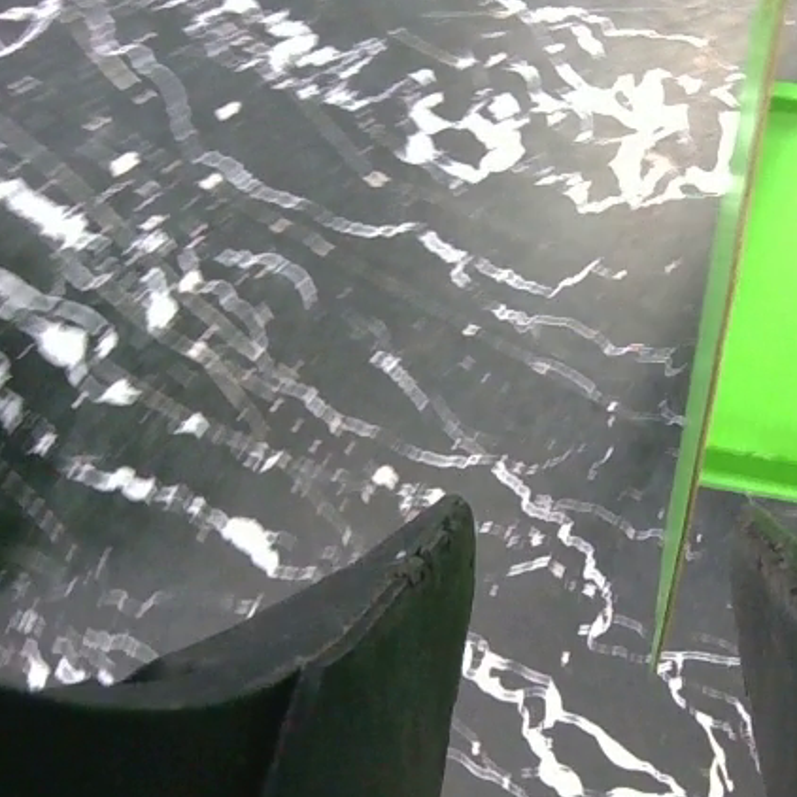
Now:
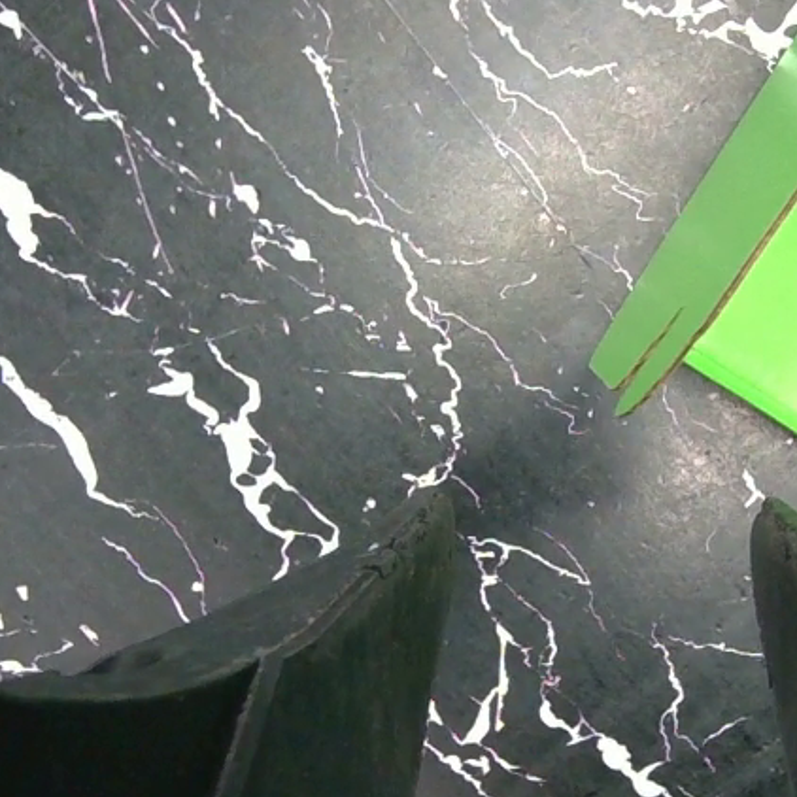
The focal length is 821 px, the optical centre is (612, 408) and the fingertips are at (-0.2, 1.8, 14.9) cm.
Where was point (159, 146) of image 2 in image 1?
[313, 470]
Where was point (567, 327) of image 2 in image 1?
[653, 480]
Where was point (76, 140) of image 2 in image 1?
[264, 487]
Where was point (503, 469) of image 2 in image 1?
[650, 601]
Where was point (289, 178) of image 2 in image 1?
[403, 455]
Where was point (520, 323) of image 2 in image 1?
[615, 490]
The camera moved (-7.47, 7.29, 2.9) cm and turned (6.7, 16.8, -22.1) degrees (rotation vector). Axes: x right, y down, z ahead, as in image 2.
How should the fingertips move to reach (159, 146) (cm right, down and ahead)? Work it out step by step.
In image 1: (313, 470)
Lens distortion: small
Corrected for the turn = (313, 470) rotated by (-6.7, -16.8, 22.1) degrees = (-22, 394)
Parallax in y = 394 − 146 = 248 px
Pixels from centre = 394 − 408 = -14 px
Depth = (focal length × move down − pixels from centre × move ahead) / parallax = (821 × 7.29 − (-14) × 2.9) / 248 = (5985.09 − (-40.6)) / 248 = 6025.69 / 248 = 24.3 cm
Right of the camera ≈ -13.6 cm
Down from the camera ≈ -7.9 cm
Offset = (right, down, depth) − fingertips = (-13.6, -7.9, 24.3) − (-0.2, 1.8, 14.9) = (-13.4, -9.7, 9.4) cm
Is that point where the fingertips would close? no
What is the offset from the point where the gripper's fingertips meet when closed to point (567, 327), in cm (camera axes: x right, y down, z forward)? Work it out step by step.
In image 1: (653, 480)
Lens distortion: small
Corrected for the turn = (653, 480) rotated by (-6.7, -16.8, 22.1) degrees = (361, 544)
Parallax in y = 544 − 327 = 217 px
Pixels from centre = 544 − 408 = 136 px
Depth = (focal length × move down − pixels from centre × move ahead) / parallax = (821 × 7.29 − 136 × 2.9) / 217 = (5985.09 − 394.4) / 217 = 5590.69 / 217 = 25.8 cm
Right of the camera = (x − centre x) × depth / focal length = (567 − 612) × 25.8 / 821 = -1.4 cm
Down from the camera = (y − centre y) × depth / focal length = (327 − 408) × 25.8 / 821 = -2.5 cm
Offset = (right, down, depth) − fingertips = (-1.4, -2.5, 25.8) − (-0.2, 1.8, 14.9) = (-1.2, -4.3, 10.9) cm
Is that point where the fingertips would close? no
